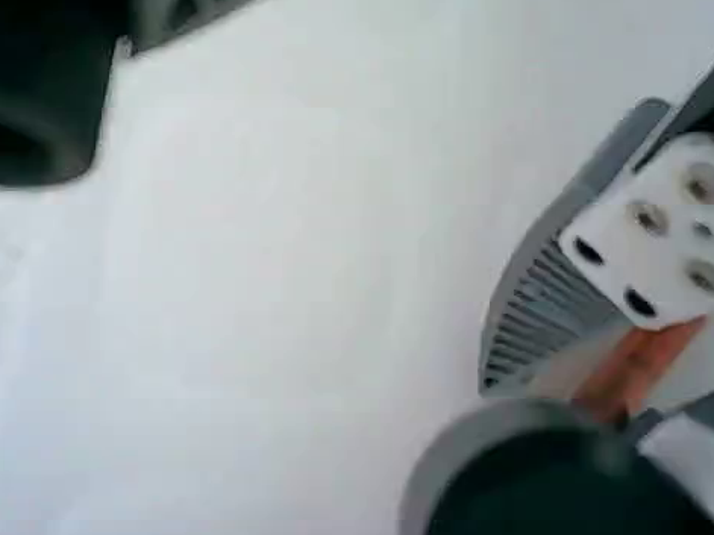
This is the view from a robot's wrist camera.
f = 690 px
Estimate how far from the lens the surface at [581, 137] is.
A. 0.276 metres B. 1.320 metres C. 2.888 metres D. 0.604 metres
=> A
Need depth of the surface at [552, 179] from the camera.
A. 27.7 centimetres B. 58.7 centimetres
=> A
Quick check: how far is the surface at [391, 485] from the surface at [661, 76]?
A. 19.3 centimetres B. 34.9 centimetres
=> A
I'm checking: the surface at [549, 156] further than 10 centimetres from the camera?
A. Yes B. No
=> A
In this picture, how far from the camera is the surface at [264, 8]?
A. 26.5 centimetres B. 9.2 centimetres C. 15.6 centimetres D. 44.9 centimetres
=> A
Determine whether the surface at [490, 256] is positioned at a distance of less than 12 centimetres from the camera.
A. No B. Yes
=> A
